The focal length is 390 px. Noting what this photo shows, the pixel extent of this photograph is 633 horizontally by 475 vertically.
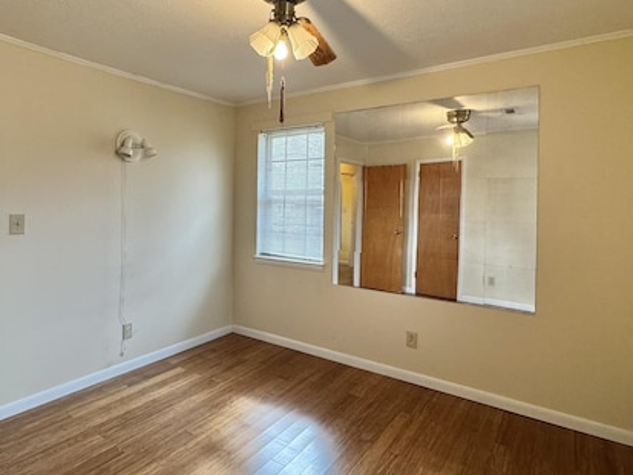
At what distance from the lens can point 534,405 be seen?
9.23ft

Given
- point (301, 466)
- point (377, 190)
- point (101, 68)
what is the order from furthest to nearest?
point (377, 190)
point (101, 68)
point (301, 466)

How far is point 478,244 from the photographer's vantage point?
295cm

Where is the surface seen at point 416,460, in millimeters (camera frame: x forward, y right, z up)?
(2332, 530, -1214)

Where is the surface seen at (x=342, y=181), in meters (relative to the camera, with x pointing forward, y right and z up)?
(3.50, 0.21, 0.52)

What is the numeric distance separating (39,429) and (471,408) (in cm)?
281

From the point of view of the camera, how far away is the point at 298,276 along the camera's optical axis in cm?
375

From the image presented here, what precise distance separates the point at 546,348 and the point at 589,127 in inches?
55.9

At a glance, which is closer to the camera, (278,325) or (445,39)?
(445,39)

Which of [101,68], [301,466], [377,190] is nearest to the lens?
[301,466]

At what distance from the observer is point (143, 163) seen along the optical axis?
123 inches

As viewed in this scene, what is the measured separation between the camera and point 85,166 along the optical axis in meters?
2.73

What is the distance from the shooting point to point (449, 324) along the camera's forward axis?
10.0ft

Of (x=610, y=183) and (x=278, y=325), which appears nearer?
(x=610, y=183)

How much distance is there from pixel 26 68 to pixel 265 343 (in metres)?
3.04

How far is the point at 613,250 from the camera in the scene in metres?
2.52

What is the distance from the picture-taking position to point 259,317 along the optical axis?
4.04m

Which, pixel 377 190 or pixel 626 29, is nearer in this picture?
pixel 626 29

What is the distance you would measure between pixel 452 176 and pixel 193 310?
103 inches

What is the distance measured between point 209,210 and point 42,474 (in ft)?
7.84

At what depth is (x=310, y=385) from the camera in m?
3.14

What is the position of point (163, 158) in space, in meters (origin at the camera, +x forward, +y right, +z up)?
(3.31, -1.38, 0.71)

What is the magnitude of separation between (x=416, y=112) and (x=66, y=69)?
2.63 m
